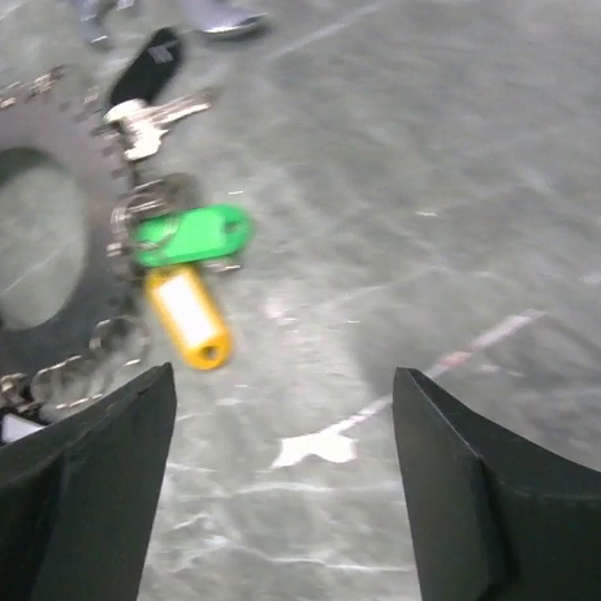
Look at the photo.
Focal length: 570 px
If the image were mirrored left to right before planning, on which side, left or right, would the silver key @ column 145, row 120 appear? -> right
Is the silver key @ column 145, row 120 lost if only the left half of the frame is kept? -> no
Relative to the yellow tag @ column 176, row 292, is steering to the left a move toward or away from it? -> toward
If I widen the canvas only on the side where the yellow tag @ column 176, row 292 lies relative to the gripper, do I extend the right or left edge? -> left
